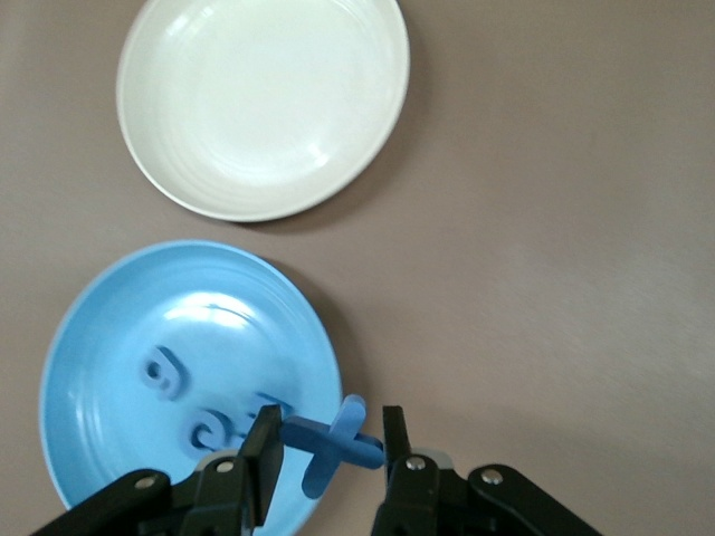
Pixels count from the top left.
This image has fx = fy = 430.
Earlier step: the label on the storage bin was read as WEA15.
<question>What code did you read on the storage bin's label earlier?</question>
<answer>It was WEA15.</answer>
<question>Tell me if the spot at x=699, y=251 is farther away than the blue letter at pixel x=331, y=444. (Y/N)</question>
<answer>Y</answer>
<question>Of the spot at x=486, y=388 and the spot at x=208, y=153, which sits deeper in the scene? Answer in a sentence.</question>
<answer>The farther one is the spot at x=208, y=153.</answer>
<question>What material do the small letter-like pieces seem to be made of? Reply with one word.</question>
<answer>Foam</answer>
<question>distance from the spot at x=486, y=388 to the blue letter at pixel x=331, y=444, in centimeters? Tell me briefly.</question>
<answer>Best guess: 13.7cm.</answer>
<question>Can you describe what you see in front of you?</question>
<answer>I see two round dishes, one white and one light blue, on a plain beige-brown surface. The blue dish holds a few small blue letter-like pieces, and a blue cross-shaped piece is at my black gripper fingers near the dish's edge.</answer>
